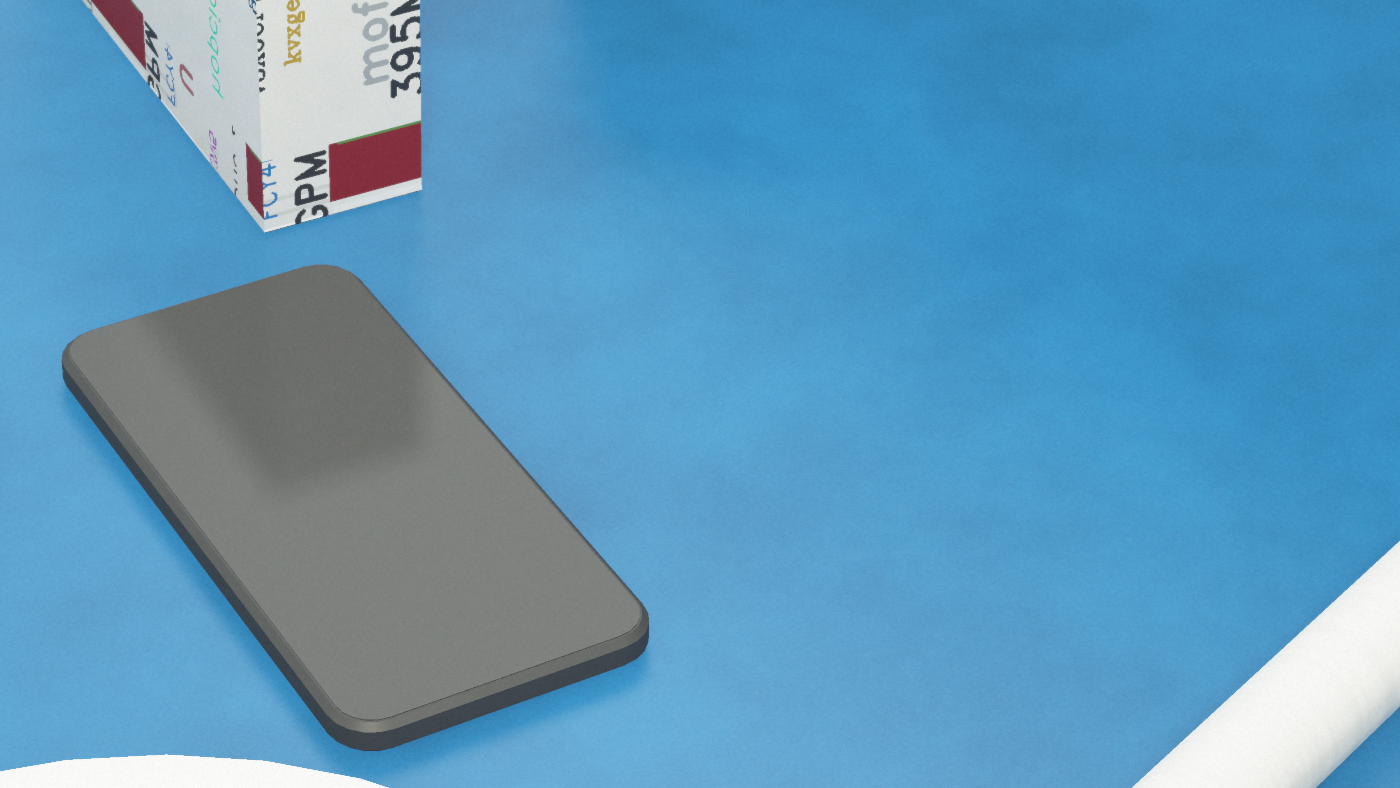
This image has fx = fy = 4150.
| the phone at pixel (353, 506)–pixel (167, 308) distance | 8.5 cm |
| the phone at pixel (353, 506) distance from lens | 90.0 cm |
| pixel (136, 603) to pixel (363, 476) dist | 5.9 cm |
